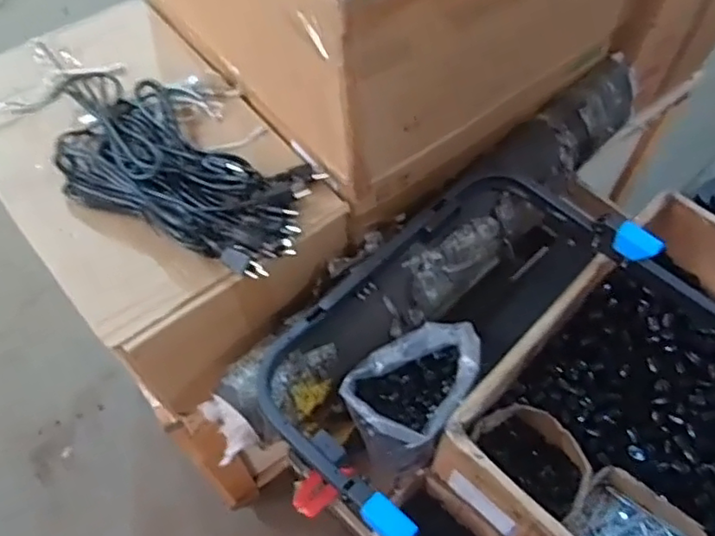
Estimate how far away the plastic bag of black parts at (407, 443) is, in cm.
88.8
